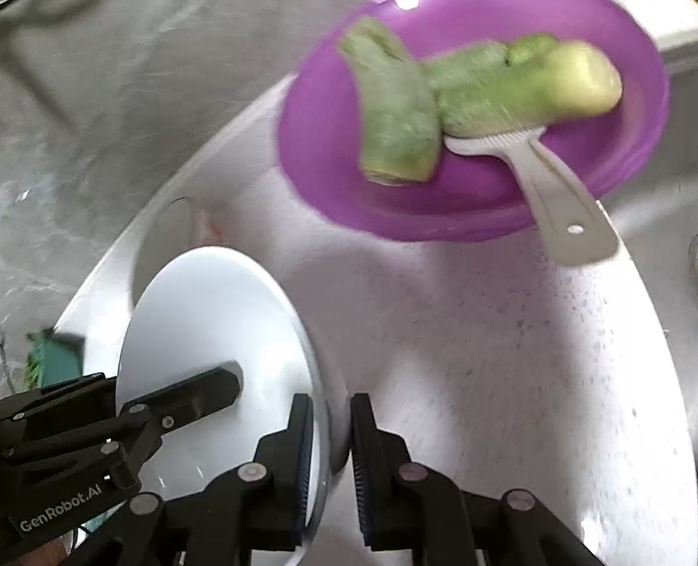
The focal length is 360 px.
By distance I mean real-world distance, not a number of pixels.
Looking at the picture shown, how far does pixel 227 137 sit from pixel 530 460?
335 millimetres

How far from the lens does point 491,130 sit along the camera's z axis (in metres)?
0.164

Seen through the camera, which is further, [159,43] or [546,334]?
[159,43]

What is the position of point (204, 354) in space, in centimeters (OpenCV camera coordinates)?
(-7.1, 3.5, 16.2)

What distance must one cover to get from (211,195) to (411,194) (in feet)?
0.782

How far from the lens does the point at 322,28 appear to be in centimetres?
23.0

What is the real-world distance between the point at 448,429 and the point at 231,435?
0.373 feet

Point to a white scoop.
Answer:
[552, 201]

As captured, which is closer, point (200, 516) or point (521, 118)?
point (200, 516)

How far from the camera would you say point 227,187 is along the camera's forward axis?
34.4 centimetres

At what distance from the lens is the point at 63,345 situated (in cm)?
46.7

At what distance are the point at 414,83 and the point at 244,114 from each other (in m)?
0.172

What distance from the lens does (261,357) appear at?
6.33 inches

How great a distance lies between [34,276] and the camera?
0.370 m

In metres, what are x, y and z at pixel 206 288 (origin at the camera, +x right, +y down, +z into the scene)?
(-0.060, 0.002, 0.141)

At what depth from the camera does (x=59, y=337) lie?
0.483m

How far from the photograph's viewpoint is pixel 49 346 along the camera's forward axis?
1.397ft

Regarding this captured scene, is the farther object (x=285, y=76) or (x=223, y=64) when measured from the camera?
(x=285, y=76)
